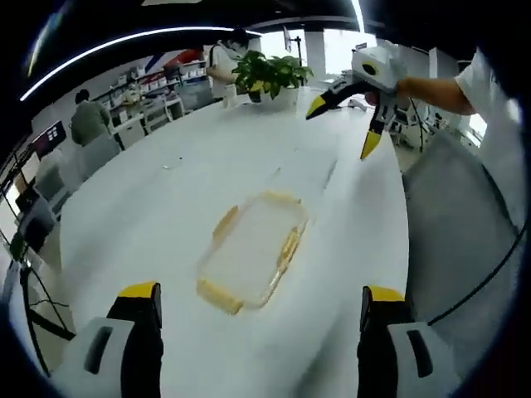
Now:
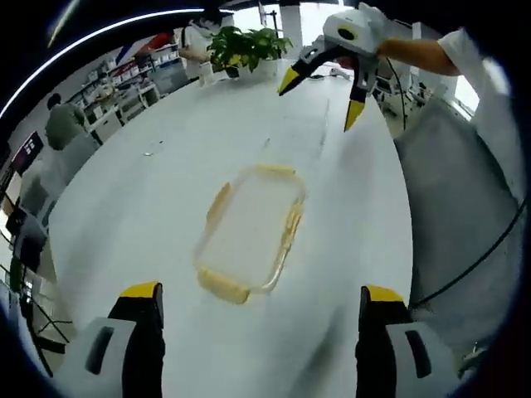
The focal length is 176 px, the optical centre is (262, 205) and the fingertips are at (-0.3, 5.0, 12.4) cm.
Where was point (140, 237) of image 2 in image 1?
[149, 243]
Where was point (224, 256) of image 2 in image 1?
[224, 271]
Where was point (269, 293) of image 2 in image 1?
[260, 309]
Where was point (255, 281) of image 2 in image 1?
[249, 297]
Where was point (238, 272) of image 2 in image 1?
[234, 287]
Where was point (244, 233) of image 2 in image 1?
[245, 253]
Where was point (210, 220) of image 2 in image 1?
[215, 237]
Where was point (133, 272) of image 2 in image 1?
[137, 273]
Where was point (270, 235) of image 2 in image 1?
[266, 257]
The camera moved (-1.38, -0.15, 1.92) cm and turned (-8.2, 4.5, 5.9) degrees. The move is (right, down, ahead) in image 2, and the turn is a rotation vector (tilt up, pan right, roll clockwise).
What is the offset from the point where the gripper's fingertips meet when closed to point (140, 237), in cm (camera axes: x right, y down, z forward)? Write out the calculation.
In image 1: (149, 243)
Lens distortion: too large to triangulate
Estimated depth ≈ 23.6 cm
Right of the camera ≈ -20.2 cm
Down from the camera ≈ 5.3 cm
Offset = (right, down, depth) − fingertips = (-20.2, 5.3, 23.6) − (-0.3, 5.0, 12.4) = (-19.9, 0.3, 11.2) cm
Would closing now pinch that exact spot? no
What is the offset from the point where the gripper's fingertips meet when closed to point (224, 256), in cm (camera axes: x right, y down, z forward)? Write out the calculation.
In image 1: (224, 271)
Lens distortion: small
With the camera's turn undone = (224, 271) rotated by (8.2, -4.5, -5.9) degrees = (217, 249)
Shift in x = 217 − 224 = -7 px, too small to triangulate
Estimated depth ≈ 20.5 cm
Right of the camera ≈ -4.7 cm
Down from the camera ≈ 6.2 cm
Offset = (right, down, depth) − fingertips = (-4.7, 6.2, 20.5) − (-0.3, 5.0, 12.4) = (-4.4, 1.2, 8.1) cm
Would closing now pinch that exact spot? no
